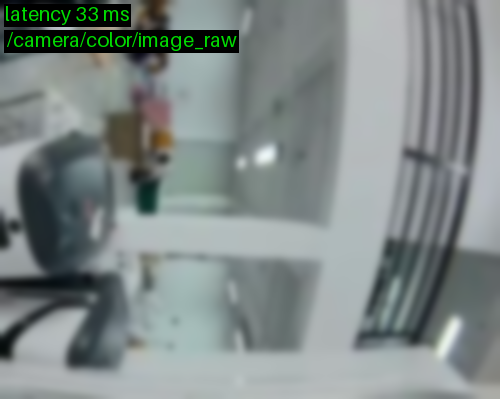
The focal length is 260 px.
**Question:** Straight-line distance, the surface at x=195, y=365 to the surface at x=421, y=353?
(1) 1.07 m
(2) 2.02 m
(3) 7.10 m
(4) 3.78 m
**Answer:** 2

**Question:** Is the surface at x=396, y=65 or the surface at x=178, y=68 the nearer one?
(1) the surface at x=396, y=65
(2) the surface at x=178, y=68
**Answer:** 1

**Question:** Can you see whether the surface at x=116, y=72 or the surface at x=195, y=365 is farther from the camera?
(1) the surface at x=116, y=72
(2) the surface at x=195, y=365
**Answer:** 1

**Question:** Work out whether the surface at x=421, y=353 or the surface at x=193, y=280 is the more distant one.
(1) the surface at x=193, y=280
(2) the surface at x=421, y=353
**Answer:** 1

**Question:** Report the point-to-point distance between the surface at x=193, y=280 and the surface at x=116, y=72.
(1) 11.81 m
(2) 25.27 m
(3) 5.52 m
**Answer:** 3

